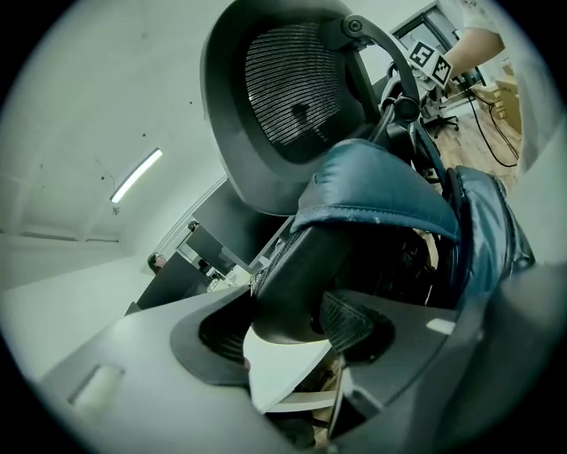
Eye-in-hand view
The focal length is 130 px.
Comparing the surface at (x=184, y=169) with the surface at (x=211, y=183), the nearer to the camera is the surface at (x=184, y=169).
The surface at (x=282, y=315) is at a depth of 0.09 meters.
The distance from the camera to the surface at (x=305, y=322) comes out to 0.10 meters.
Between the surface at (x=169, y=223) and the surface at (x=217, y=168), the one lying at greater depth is the surface at (x=217, y=168).
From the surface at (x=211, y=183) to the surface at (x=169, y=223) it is 1.39 meters.
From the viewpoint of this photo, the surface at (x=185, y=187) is 2.63 meters away.
